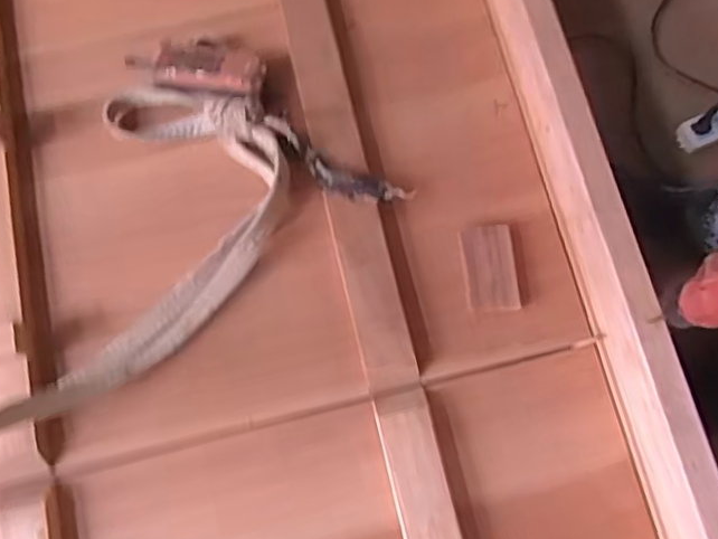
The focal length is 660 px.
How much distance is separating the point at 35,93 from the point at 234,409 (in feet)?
1.983

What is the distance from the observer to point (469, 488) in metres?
0.910

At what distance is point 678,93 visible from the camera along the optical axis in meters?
1.187

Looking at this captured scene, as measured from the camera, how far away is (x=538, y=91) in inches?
37.75

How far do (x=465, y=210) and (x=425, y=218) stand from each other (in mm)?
63

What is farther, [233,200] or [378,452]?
[233,200]

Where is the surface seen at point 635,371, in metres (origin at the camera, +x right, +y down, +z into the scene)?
(0.362, 0.134, 0.852)

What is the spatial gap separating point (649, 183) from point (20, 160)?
1.029 m

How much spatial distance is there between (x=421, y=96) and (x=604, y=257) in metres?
0.387

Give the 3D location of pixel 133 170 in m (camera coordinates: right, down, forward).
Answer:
(-0.354, -0.156, 1.059)

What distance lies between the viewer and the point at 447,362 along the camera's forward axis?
94.8 centimetres

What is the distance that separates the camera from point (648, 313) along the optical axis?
32.00 inches

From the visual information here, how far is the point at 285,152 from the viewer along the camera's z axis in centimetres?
98.2

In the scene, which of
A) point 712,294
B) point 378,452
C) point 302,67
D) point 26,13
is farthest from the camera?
point 26,13

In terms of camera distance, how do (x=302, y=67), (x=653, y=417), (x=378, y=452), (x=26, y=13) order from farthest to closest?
(x=26, y=13) > (x=302, y=67) > (x=378, y=452) > (x=653, y=417)

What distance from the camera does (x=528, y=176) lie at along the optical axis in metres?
1.001

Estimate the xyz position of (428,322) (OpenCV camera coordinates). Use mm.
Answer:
(102, 77, 955)

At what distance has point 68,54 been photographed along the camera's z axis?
109.6 cm

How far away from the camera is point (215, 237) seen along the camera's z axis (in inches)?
41.30

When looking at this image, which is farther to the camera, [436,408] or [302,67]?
[302,67]

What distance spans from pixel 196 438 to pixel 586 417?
552mm

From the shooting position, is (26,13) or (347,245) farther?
(26,13)

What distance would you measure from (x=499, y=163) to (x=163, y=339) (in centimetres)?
56.2
